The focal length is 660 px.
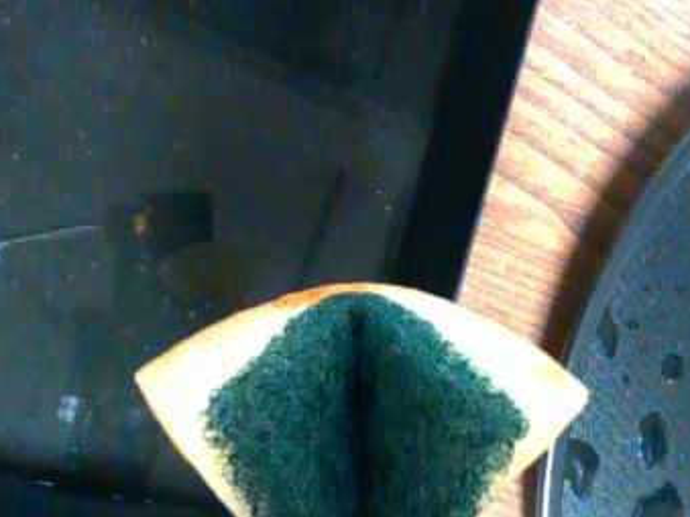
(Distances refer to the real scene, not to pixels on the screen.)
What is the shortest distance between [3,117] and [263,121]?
0.243 ft

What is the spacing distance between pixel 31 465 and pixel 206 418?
151mm

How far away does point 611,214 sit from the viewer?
0.247 m

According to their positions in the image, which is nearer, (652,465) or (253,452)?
(253,452)

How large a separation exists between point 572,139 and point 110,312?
17.0 cm

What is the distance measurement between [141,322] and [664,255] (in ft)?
0.621

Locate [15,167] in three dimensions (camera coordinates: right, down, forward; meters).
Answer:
(-0.094, -0.026, 0.189)

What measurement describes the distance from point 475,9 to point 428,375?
0.179 metres

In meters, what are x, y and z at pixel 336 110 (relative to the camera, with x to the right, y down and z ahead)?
(-0.003, -0.047, 0.214)

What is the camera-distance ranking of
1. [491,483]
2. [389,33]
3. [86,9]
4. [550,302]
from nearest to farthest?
[491,483]
[86,9]
[389,33]
[550,302]

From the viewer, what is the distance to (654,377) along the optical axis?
0.818 feet

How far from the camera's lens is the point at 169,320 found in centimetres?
20.3

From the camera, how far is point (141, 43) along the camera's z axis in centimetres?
19.7

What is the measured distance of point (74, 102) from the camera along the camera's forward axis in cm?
19.3

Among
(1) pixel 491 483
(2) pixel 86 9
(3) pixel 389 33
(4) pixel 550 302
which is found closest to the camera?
(1) pixel 491 483

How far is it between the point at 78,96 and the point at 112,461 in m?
0.109

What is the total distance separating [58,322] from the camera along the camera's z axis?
19.4 centimetres

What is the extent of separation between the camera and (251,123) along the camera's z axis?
206mm

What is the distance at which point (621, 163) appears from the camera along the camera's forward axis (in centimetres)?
24.7

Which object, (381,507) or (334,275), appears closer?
(381,507)

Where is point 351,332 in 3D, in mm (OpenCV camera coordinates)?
(1, 9, 78)

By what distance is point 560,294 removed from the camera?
24.2cm

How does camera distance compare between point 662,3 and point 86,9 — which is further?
point 662,3
